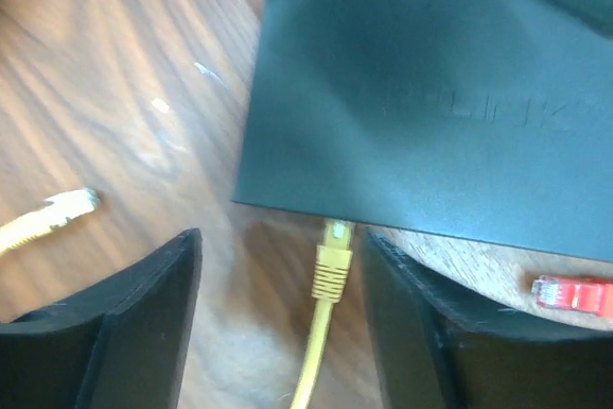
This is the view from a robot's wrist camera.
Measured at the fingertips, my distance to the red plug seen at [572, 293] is 0.114 metres.
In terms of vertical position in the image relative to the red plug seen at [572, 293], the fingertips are further up.
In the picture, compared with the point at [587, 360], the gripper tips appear higher.
